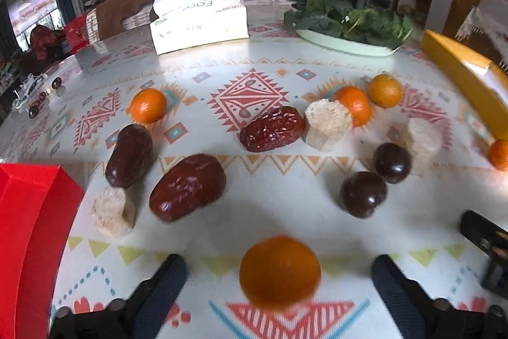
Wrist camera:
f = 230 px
Checking the tissue box @ (201, 23) against the small dark fruit @ (391, 159), the one with less depth is the small dark fruit.
Judging from the image, the dark date @ (281, 126) is about 4 cm long.
The z-distance from the camera to the dark date @ (281, 126) is 14 cm.
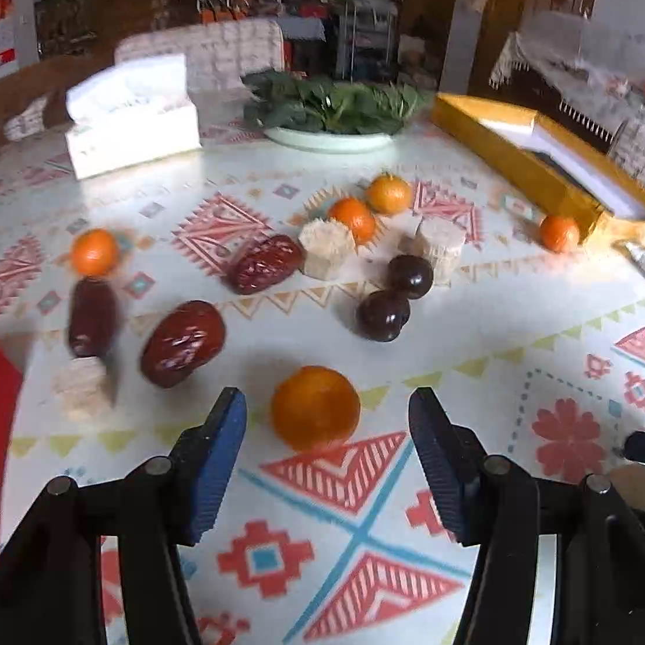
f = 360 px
Checking the tissue box @ (133, 136) against the small dark fruit @ (409, 273), the one with less depth is the small dark fruit.
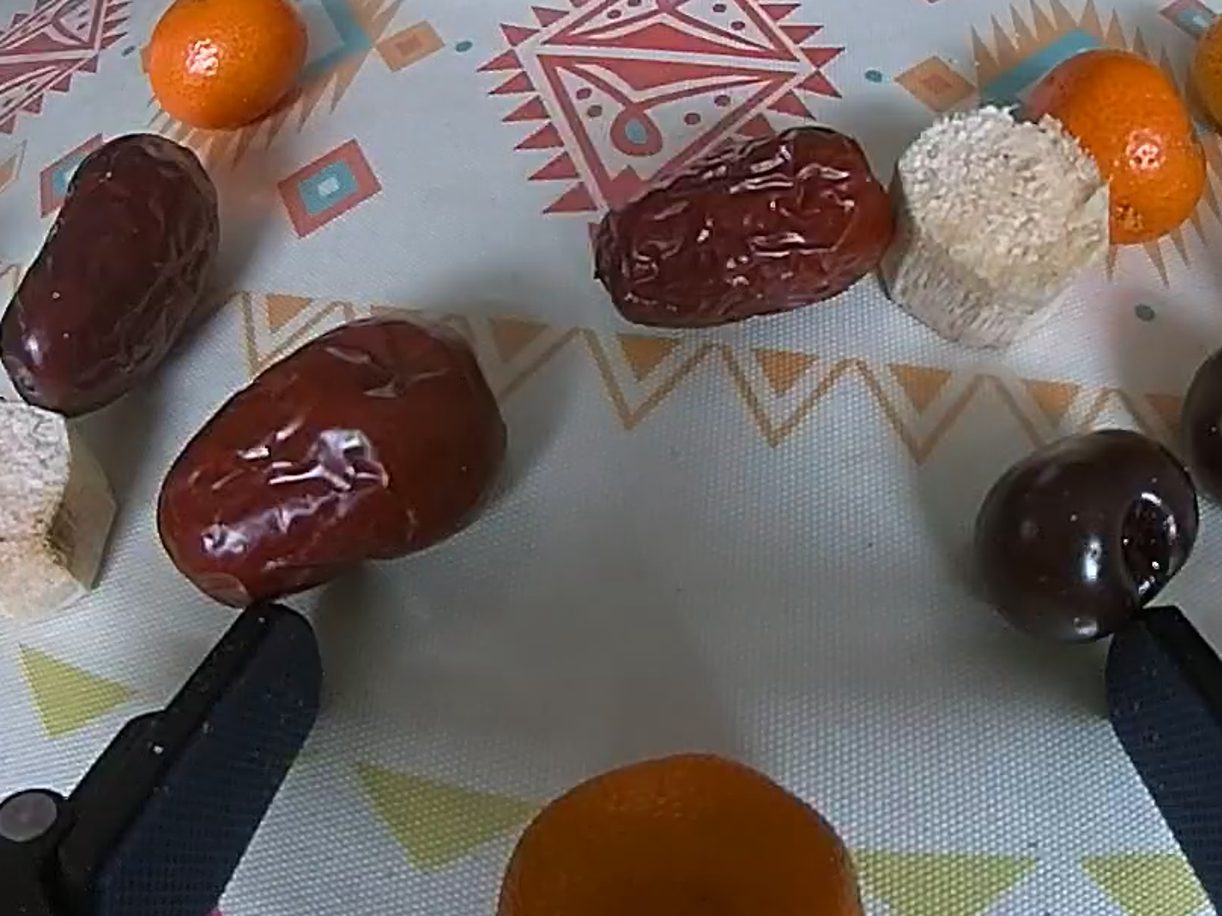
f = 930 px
Checking the dark date @ (766, 227) against the small dark fruit @ (1095, 521), the one with less depth is the small dark fruit.
